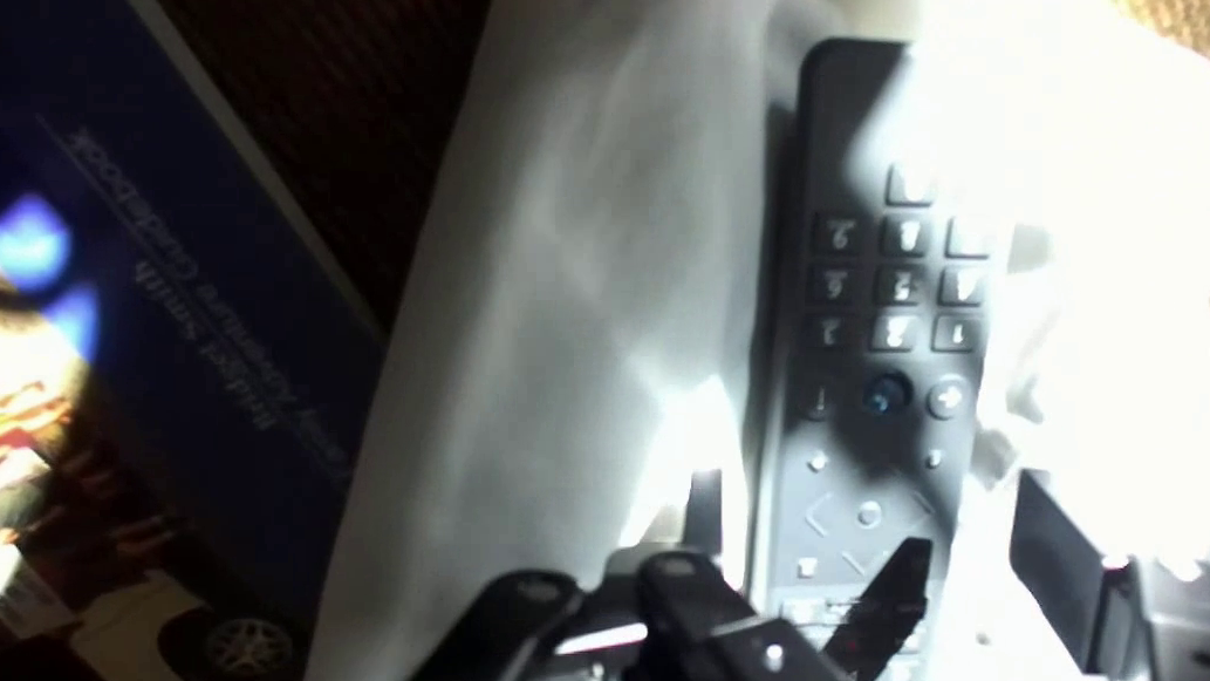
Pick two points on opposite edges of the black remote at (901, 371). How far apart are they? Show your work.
Physical size ≈ 4.4 cm
Endpoints: (773, 355), (979, 382)
Apparent size = √((979 − 773)² + (382 − 355)²) = 208 px
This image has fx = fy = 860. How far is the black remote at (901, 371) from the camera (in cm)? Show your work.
Depth = focal length × physical size / apparent size = 860 × 4.4 / 208 = 18.2 cm
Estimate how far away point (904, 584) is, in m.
0.190
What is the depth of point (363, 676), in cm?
15.4
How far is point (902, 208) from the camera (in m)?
0.163
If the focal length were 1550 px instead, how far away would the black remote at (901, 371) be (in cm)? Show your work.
Depth = focal length × physical size / apparent size = 1550 × 4.4 / 208 = 32.8 cm
